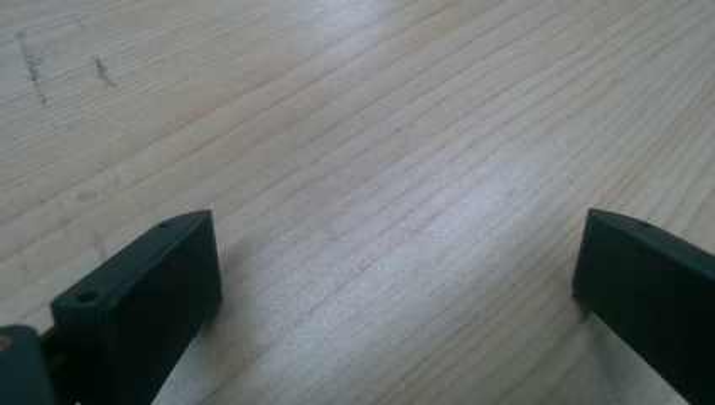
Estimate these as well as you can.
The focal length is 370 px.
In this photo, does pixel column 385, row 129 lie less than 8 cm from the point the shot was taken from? no
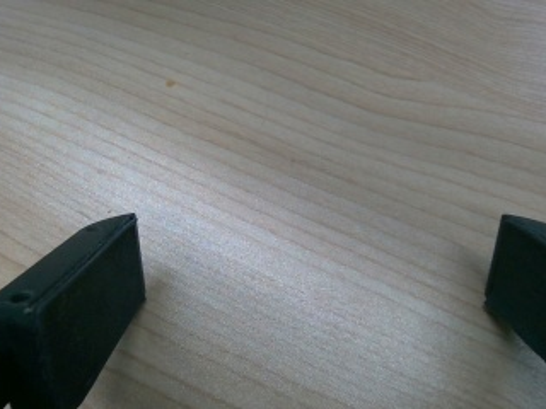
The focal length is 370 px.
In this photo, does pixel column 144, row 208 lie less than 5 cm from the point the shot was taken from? no
